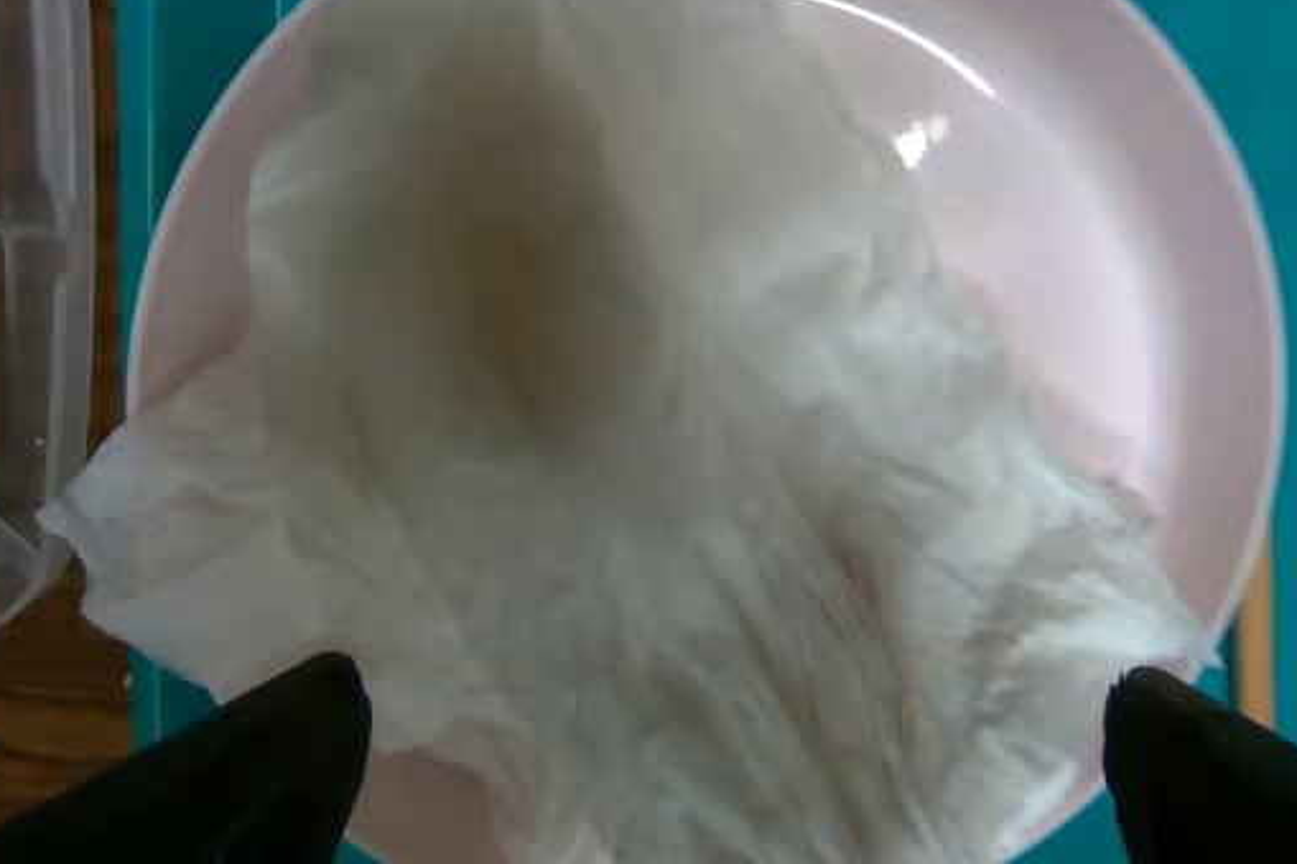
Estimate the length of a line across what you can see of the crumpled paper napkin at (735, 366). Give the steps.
True size ≈ 13.6 cm
Edges: (492, 803), (868, 129)
Size in the image = √((868 − 492)² + (803 − 129)²) = 772 px
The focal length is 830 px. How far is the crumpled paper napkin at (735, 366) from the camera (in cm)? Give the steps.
Distance = focal length × true size ÷ size in the image = 830 × 13.6 ÷ 772 = 14.6 cm
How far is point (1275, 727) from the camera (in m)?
0.189
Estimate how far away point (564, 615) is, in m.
0.142
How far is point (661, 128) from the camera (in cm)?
13.2
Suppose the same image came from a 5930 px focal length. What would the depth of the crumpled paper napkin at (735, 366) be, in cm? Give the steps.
Distance = focal length × true size ÷ size in the image = 5930 × 13.6 ÷ 772 = 104.5 cm
